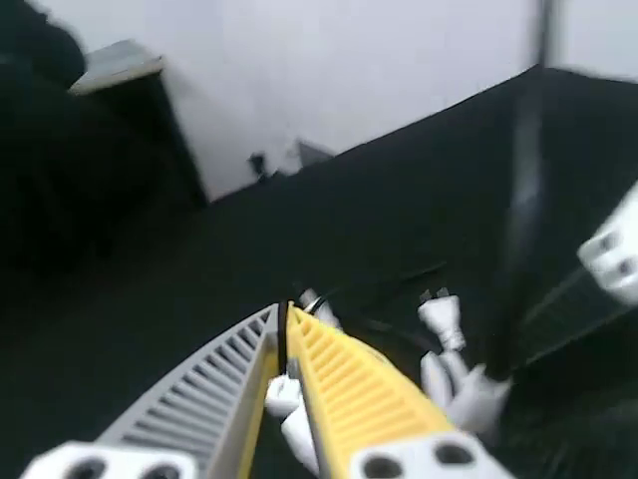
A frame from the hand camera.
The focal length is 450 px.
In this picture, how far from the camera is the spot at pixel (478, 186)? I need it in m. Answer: approximately 0.46 m
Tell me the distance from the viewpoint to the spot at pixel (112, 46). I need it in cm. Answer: approximately 111 cm
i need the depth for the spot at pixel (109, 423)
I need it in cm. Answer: approximately 30 cm
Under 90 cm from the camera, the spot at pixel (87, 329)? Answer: yes
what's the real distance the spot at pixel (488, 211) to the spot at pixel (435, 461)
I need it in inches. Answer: approximately 15 in
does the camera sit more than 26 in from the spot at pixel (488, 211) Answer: no
